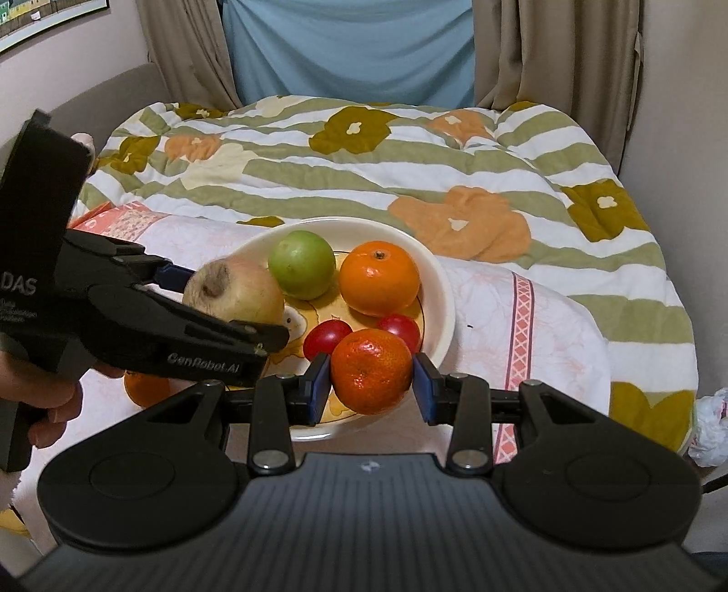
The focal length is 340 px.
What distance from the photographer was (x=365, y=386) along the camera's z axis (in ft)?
0.411

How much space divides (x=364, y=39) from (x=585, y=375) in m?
1.457

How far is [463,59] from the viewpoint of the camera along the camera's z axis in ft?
3.664

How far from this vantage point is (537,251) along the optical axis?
1.807ft

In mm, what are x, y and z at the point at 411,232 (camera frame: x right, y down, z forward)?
(77, -90, 613)

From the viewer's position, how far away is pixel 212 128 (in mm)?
1133

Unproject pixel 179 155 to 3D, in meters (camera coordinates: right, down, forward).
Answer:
(-0.632, -0.424, 0.953)

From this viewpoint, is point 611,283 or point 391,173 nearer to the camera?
point 611,283

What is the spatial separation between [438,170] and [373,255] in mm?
555

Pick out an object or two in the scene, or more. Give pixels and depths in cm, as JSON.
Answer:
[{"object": "darker orange mandarin", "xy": [371, 371], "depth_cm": 12.6}]

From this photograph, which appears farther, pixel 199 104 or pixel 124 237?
pixel 199 104

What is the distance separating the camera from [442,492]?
48 millimetres

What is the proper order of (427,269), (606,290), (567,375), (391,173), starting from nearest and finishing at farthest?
(567,375), (427,269), (606,290), (391,173)

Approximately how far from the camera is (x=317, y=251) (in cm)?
24.9

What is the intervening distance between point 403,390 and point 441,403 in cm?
3.5

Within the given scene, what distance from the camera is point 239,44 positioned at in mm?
1258

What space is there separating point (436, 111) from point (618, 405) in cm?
107.0

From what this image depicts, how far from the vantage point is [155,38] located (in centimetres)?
110.4
